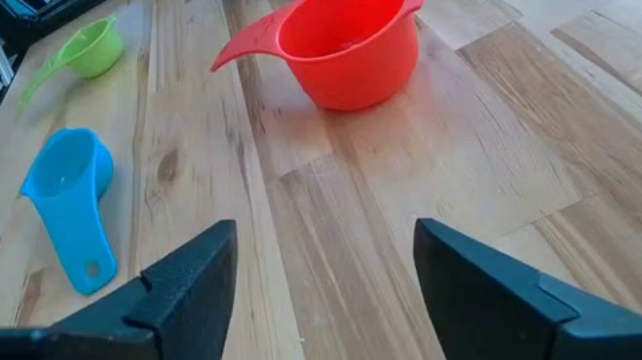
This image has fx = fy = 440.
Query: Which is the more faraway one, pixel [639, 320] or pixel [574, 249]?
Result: Pixel [574, 249] is the more distant one.
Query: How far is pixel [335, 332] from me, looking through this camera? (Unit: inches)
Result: The depth is 7.2 in.
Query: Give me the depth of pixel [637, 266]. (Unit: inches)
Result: 6.2 in from the camera.
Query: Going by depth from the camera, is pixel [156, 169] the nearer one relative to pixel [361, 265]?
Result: No
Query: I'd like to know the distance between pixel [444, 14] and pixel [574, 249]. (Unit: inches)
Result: Roughly 7.0 in.
